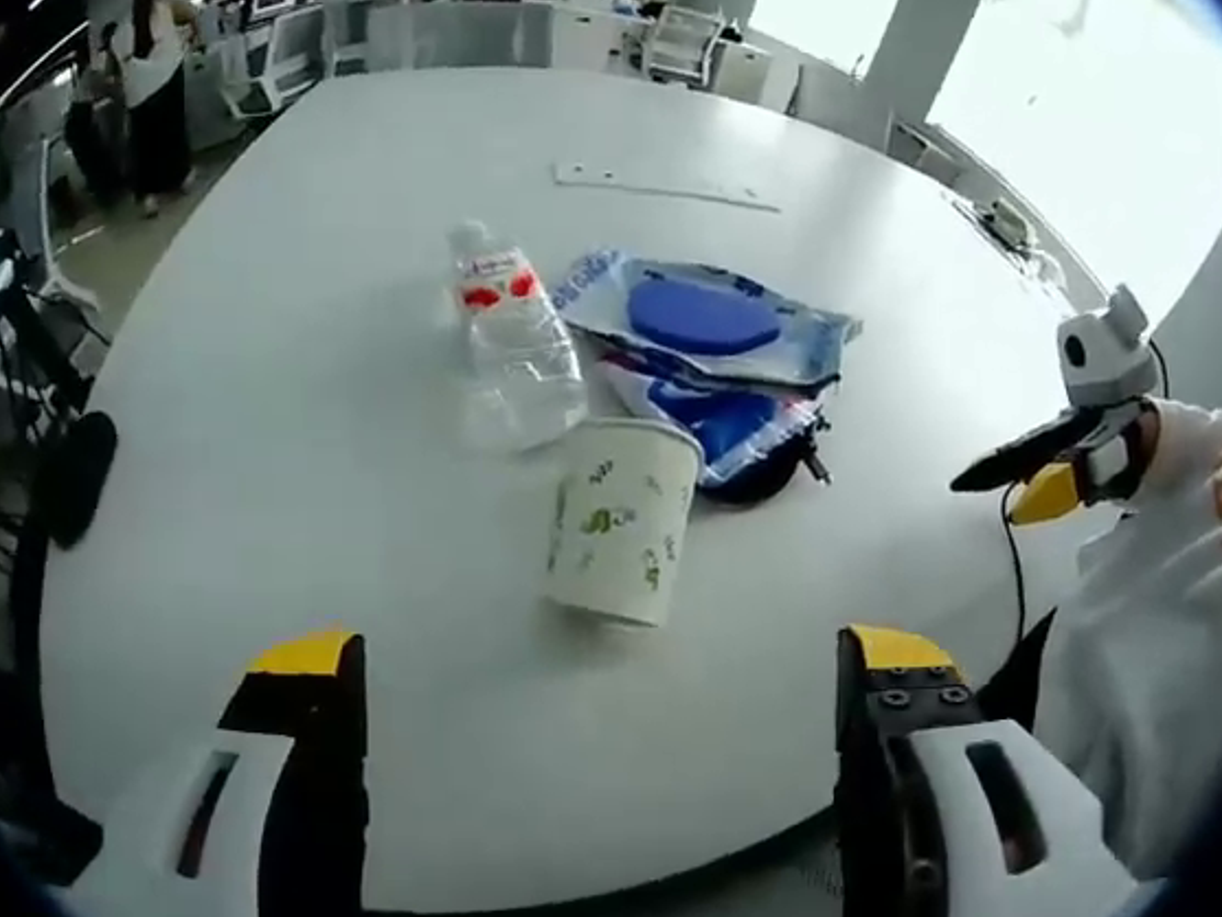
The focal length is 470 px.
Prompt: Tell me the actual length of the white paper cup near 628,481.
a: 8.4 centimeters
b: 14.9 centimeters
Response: a

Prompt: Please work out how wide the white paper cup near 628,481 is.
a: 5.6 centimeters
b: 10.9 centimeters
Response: a

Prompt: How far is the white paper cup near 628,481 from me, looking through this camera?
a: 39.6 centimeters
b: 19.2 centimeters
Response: b

